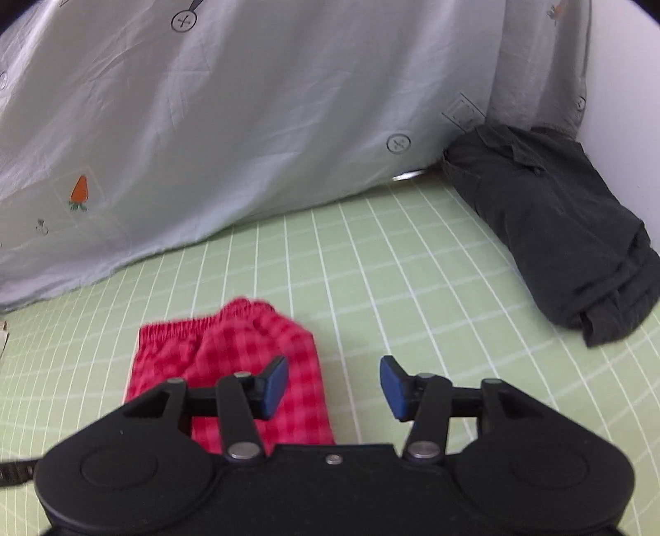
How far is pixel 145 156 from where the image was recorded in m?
0.302

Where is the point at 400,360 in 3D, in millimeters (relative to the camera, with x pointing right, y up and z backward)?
(51, -60, -238)

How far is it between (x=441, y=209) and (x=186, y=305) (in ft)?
1.105

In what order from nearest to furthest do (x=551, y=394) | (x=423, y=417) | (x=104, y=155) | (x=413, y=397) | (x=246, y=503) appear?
1. (x=246, y=503)
2. (x=423, y=417)
3. (x=413, y=397)
4. (x=551, y=394)
5. (x=104, y=155)

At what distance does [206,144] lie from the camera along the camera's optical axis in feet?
1.027

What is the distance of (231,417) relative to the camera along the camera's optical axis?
0.067m

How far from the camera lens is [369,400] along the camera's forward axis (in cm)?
21.9

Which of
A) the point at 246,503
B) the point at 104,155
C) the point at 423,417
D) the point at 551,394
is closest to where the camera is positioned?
the point at 246,503

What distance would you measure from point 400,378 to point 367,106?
311 millimetres

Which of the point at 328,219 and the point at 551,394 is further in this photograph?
the point at 328,219

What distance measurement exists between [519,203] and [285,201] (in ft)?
0.947

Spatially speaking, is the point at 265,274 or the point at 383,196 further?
the point at 383,196

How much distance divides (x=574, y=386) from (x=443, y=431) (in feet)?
0.709

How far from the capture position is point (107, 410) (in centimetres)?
23.6

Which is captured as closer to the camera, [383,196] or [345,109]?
[345,109]

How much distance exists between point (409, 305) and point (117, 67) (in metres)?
0.410

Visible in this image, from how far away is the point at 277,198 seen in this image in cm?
38.9

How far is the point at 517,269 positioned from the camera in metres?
0.281

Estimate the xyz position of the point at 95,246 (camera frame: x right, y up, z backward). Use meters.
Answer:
(-0.400, 0.065, -0.387)

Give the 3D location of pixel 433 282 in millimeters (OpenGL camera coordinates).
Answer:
(95, 3, -289)

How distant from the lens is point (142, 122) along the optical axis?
10.51 inches

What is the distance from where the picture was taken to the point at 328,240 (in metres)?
0.360

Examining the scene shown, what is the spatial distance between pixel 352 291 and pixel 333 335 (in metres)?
0.053
